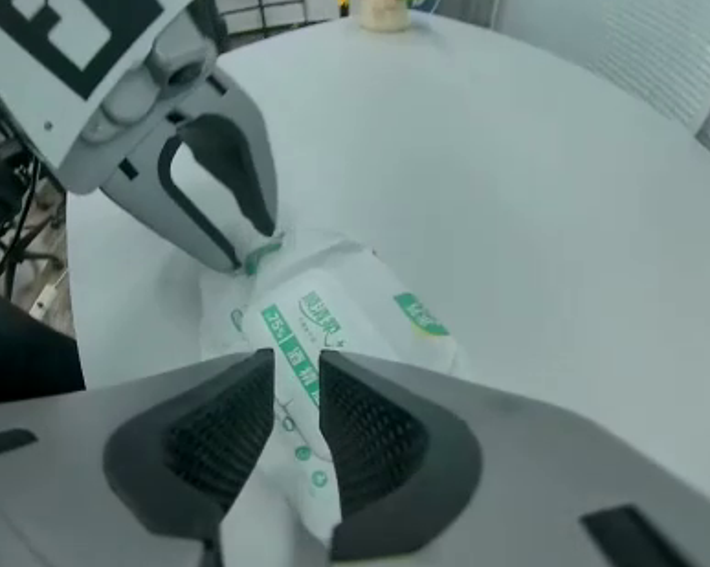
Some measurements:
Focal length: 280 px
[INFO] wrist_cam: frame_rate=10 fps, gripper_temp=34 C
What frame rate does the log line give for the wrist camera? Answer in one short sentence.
The log line gives a frame rate of 10 fps.

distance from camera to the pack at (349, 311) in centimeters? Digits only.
17.2

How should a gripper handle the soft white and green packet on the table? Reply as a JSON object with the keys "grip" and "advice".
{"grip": "gentle", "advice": "Pinch the packet by an edge and avoid squeezing it hard, since it is soft and could crumple or tear."}

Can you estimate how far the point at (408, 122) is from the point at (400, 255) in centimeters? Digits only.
20.8

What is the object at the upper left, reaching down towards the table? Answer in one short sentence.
It is a grey robot gripper with two dark-tipped fingers.

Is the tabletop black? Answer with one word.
No

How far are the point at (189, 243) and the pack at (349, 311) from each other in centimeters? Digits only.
10.6

